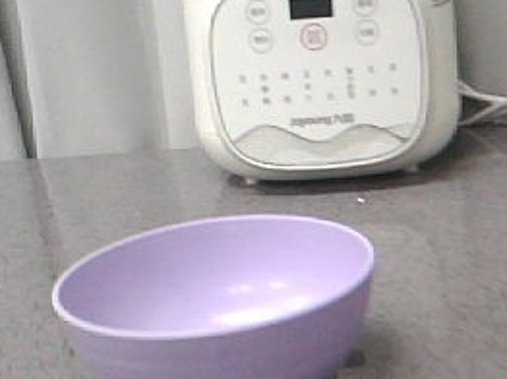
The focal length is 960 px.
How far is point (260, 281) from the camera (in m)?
0.455
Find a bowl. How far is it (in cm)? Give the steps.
Position in the image: (250, 345)
Opposite edges: (68, 336), (366, 303)
Apparent size = sqrt((366 - 68)**2 + (336 - 303)**2) = 300 px
Real size ~ 11.6 cm
Depth = focal length * real size / apparent size = 960 * 11.6 / 300 = 37.1 cm
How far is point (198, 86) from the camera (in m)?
0.703
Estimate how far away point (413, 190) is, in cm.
68.9
